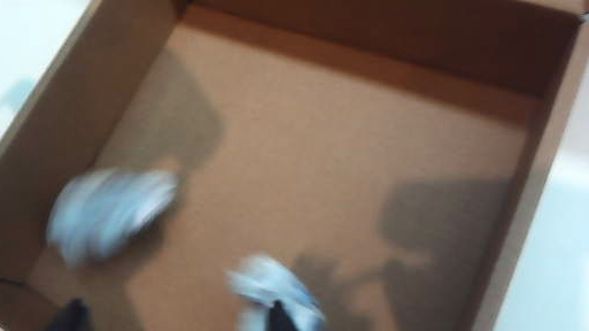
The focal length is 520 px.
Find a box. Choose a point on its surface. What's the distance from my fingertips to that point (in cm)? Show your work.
Where the fingertips would meet: at (180, 321), depth ≈ 9.6 cm
Box: at (339, 36), depth ≈ 26.9 cm
Forward = object depth − fingertip depth = 26.9 − 9.6 = 17.3 cm
Right of the fingertips ≈ 6.5 cm
Down from the fingertips ≈ -7.9 cm
Distance = √(forward² + right² + down²) = √(17.3² + 6.5² + (-7.9)²) = 20.1 cm
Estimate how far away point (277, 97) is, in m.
0.274
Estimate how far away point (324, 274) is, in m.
0.231
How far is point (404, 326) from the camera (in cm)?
21.3
